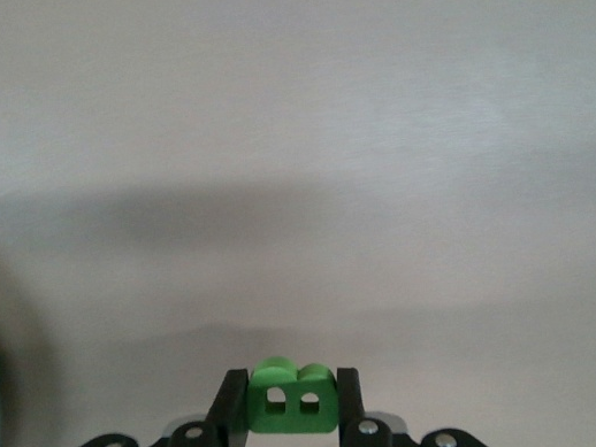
- camera to the spot at 129,228 distance pls
(in centimeters) No need to be exact. Just the number.
= 21
- Relative to the camera, is the spot at 124,245 farther off than the green letter near 288,399?
= yes
- The spot at 230,121 — depth? (in centimeters) No need to be exact. Just the number.
= 21
- Please verify whether the lens is less than 11 cm from the spot at 479,60.
= no
- How far does the spot at 44,30 lie from the point of view of this shot? (in centimeters) No need to be exact. Just the number.
= 21
- Work out how far the green letter near 288,399 is from the spot at 129,228. (in centimeters) No need to be exact. Just the number.
= 12
- Please verify whether the lens is less than 10 cm from the spot at 364,93.
= no
